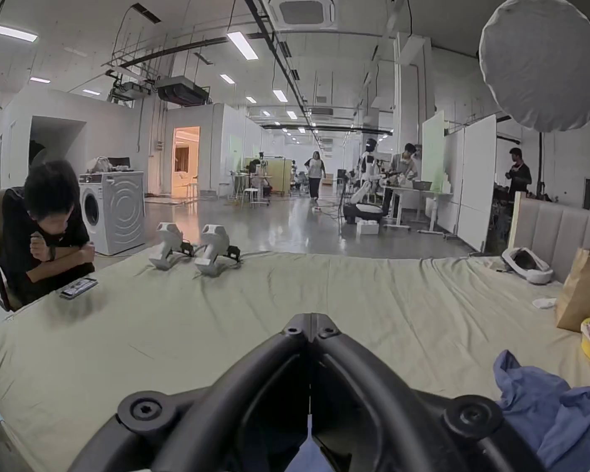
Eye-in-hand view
Looking through the camera, the spot at pixel <376, 194> is about 13.6 feet away.
The estimated distance from the spot at pixel <257, 19> to the spot at pixel <376, 194> is 12.6 feet.
From where the picture was taken, the spot at pixel <289, 67> is about 19.8 feet away.
The spot at pixel <445, 329> lies at roughly 1.7 feet from the camera.
